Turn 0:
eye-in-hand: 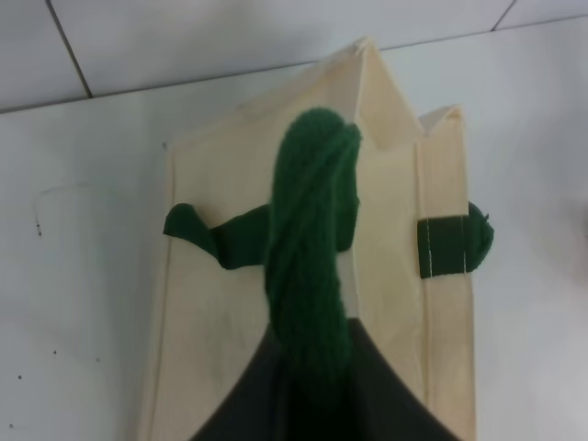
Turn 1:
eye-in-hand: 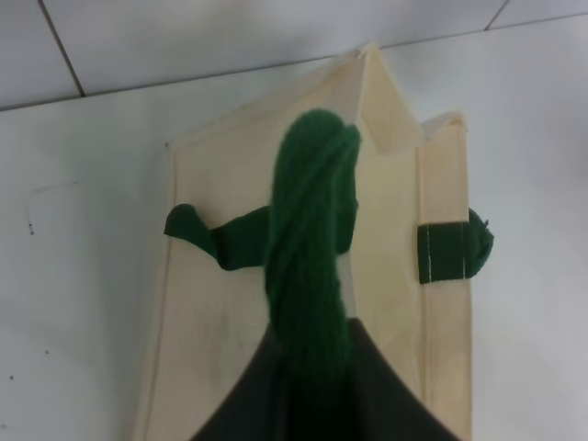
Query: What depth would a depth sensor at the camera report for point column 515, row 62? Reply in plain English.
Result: From where the picture was taken, point column 515, row 62 is about 18.9 inches away.
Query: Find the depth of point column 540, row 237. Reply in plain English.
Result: Point column 540, row 237 has a depth from the camera of 17.7 inches.
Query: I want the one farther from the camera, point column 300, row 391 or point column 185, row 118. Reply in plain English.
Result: When point column 300, row 391 and point column 185, row 118 are compared by camera distance, the farther is point column 185, row 118.
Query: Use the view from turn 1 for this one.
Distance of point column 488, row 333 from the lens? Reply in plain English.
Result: Measured from the camera, point column 488, row 333 is 16.4 inches away.
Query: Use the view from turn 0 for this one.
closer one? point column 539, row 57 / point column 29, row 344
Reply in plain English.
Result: Between point column 539, row 57 and point column 29, row 344, the one that comes first in depth is point column 29, row 344.
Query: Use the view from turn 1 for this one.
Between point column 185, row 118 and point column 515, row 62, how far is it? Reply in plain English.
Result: The distance separating point column 515, row 62 and point column 185, row 118 is roughly 11.4 inches.
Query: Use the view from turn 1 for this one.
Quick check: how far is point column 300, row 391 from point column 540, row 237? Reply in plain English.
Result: The estimated distance from point column 540, row 237 to point column 300, row 391 is 15.9 inches.
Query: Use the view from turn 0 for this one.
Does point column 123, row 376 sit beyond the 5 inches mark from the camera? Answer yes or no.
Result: Yes
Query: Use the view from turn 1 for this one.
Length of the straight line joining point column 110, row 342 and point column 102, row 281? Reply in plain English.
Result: Going straight from point column 110, row 342 to point column 102, row 281 covers 1.4 inches.
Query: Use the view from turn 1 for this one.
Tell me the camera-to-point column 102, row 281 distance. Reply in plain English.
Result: Point column 102, row 281 sits 13.2 inches from the camera.
